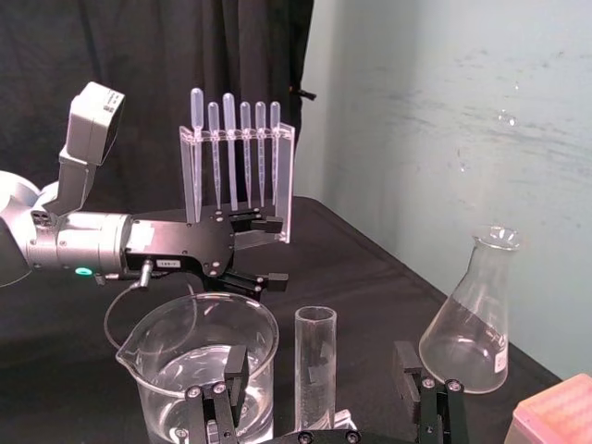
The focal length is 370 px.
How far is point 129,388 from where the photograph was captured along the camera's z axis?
0.34m

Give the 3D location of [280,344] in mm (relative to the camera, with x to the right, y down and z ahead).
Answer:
(-19, 131, 399)

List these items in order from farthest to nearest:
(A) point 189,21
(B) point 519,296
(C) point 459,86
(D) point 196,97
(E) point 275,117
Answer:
(A) point 189,21
(C) point 459,86
(B) point 519,296
(E) point 275,117
(D) point 196,97

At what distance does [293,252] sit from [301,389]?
429mm

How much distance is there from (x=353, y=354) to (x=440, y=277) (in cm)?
54.0

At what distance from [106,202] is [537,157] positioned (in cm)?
113.6

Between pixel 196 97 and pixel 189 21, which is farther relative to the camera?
pixel 189 21

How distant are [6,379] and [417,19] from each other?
965mm

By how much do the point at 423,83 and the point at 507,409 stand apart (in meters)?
0.72

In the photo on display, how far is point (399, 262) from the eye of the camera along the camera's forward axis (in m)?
0.57

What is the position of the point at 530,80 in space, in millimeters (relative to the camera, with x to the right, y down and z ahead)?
(392, -245, 607)

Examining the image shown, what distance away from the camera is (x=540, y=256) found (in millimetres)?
619

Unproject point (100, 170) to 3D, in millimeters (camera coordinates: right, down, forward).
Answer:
(-598, -165, 1092)

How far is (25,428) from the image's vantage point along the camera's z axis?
300mm

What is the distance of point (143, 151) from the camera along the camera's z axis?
1100 millimetres

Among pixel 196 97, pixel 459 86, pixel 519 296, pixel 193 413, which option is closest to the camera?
pixel 193 413

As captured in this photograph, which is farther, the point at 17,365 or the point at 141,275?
the point at 17,365

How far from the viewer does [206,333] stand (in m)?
0.28

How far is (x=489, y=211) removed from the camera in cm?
70.8

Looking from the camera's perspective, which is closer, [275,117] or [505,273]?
[505,273]

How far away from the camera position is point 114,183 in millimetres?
1117

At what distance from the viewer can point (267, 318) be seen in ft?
0.84

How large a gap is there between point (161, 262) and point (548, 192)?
0.61m
